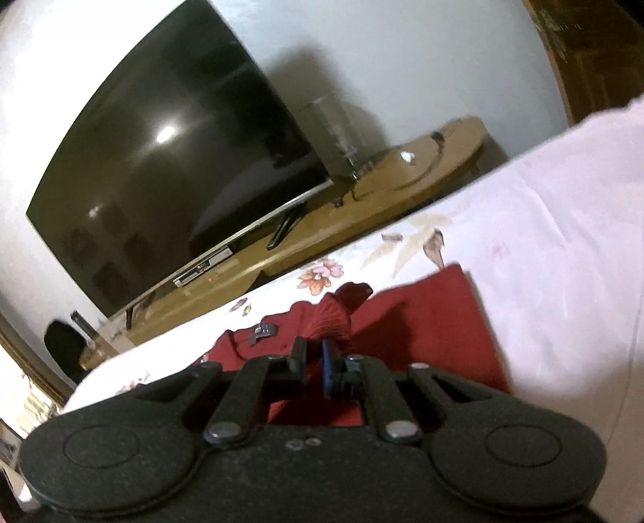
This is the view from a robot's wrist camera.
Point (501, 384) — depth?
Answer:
Approximately 5.7 inches.
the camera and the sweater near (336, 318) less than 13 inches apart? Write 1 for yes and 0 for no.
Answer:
1
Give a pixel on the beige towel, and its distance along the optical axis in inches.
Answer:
I can't see the beige towel here.
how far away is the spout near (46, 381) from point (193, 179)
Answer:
This photo doesn't show any spout.
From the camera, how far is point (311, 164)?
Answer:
The camera is 29.4 inches from point (311, 164).
